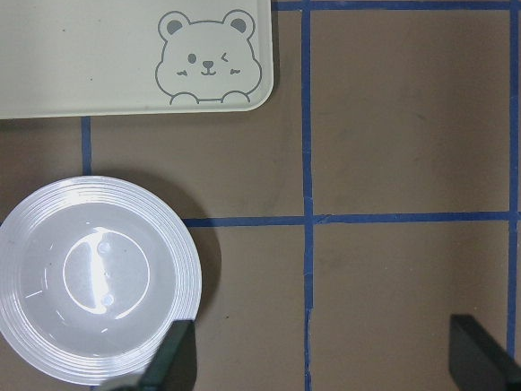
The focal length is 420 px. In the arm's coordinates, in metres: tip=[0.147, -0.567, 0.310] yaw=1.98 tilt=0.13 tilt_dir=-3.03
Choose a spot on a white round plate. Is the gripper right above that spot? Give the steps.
White round plate: at (100, 269)
Where the gripper would land: (290, 231)
Offset right in the picture: about -0.212 m
Offset up in the picture: about -0.037 m
Picture right, in the arm's axes = (cos(yaw), sin(yaw)) = (cos(1.98), sin(1.98)) = (-0.398, 0.917)
Picture up, in the arm's axes = (-sin(yaw), cos(yaw)) = (-0.917, -0.398)
Move = offset right * picture right + offset up * picture up = -0.212 * (-0.398, 0.917) + (-0.037) * (-0.917, -0.398) = (0.118, -0.180) m
Target = tip + move = (0.147, -0.567) + (0.118, -0.180) = (0.265, -0.747) m
Length of the move = sqrt(0.118^2 + (-0.180)^2) = 0.215 m
Lined up (within 0.02 m)? 0.215 >= 0.02, so no
